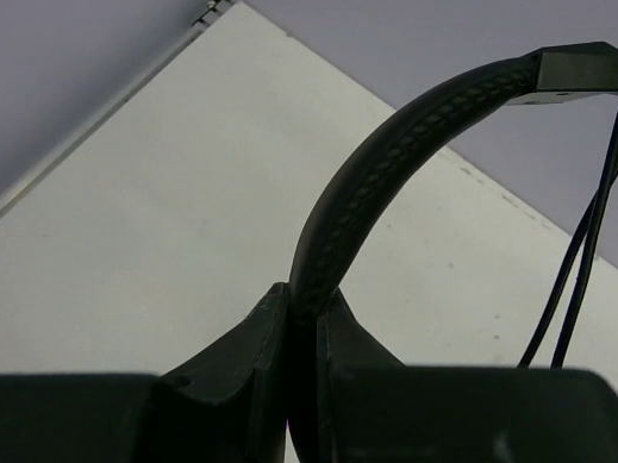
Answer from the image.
Input: how far away is the point at x=306, y=19 from the camera in this shot
Output: 66 centimetres
Input: Tell me the distance from the viewpoint to the point at x=81, y=91.
Output: 59 centimetres
Input: How far is the point at x=111, y=79 from me, looking through this camera?
Output: 61 centimetres
Input: What's the range from the camera to the point at x=2, y=450?
Output: 3 centimetres
Input: Tell me which of the point at x=528, y=81 and the point at x=193, y=20 is more distant from the lens.
Output: the point at x=193, y=20
Input: Tell me how far into the scene the point at x=195, y=6 sits, measured from the camera.
Output: 69 centimetres
Input: Kindly provide the distance between the point at x=306, y=19 and the point at x=528, y=81.
Output: 61 centimetres
